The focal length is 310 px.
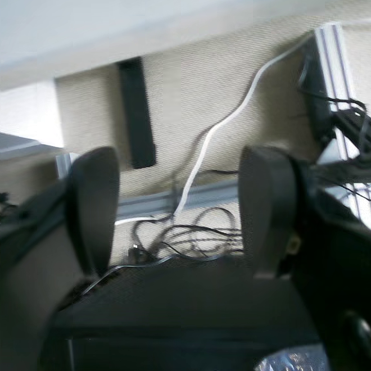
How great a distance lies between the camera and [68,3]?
162 millimetres

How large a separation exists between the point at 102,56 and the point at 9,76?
59 millimetres

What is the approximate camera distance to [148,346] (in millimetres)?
464

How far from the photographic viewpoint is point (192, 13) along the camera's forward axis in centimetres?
14.8

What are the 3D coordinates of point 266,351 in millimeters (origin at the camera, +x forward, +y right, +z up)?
(429, 115, -234)

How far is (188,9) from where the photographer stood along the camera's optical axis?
14.9 centimetres

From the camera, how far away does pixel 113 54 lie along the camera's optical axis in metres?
0.168

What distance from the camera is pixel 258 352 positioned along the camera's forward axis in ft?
1.415

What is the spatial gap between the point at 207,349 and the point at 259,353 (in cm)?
7.5

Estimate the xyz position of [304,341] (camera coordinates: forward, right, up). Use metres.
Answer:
(0.417, 0.164, -0.215)

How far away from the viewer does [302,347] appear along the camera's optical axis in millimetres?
418

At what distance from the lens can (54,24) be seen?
164 millimetres

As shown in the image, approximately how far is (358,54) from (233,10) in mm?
533

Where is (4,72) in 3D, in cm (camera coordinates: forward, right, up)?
(17.6, -10.4, 6.5)

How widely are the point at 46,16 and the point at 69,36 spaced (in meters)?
0.019

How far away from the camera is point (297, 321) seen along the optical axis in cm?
42.6

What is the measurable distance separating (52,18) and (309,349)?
0.469 metres
